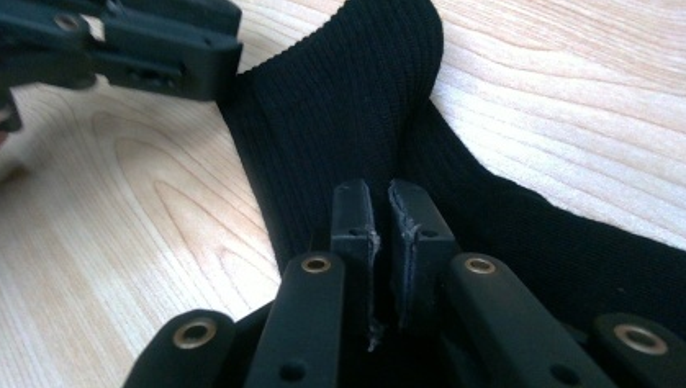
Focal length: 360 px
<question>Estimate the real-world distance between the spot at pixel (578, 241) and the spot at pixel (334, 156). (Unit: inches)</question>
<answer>2.7 inches.</answer>
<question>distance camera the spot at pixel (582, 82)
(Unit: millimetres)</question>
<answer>119 millimetres.</answer>
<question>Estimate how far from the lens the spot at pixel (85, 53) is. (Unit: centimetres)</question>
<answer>9.6 centimetres.</answer>
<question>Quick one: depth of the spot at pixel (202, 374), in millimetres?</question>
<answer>49 millimetres.</answer>
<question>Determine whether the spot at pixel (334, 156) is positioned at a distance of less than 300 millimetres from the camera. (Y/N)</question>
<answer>Y.</answer>
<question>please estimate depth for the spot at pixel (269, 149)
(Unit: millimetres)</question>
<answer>127 millimetres.</answer>
